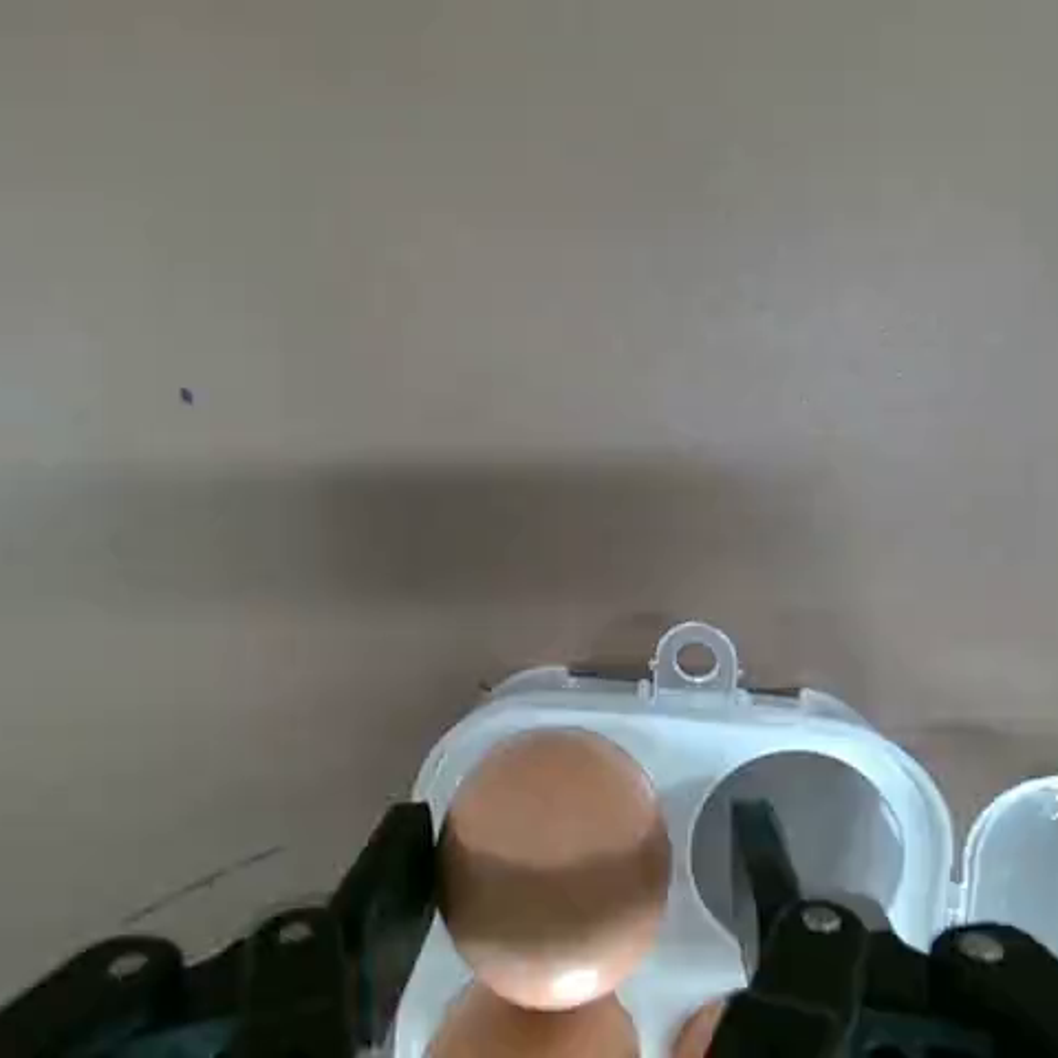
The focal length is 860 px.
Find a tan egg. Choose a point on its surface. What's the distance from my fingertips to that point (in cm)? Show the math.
Where the fingertips would meet: pixel (588, 831), depth ≈ 15.6 cm
Tan egg: pixel (556, 849), depth ≈ 13.7 cm
Forward = object depth - fingertip depth = 13.7 - 15.6 = -1.9 cm
Right of the fingertips ≈ -0.4 cm
Down from the fingertips ≈ -0.4 cm
Distance = sqrt(forward^2 + right^2 + down^2) = sqrt((-1.9)^2 + (-0.4)^2 + (-0.4)^2) = 2.0 cm
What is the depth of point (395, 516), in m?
0.191
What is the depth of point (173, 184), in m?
0.187
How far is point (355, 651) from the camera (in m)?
0.193
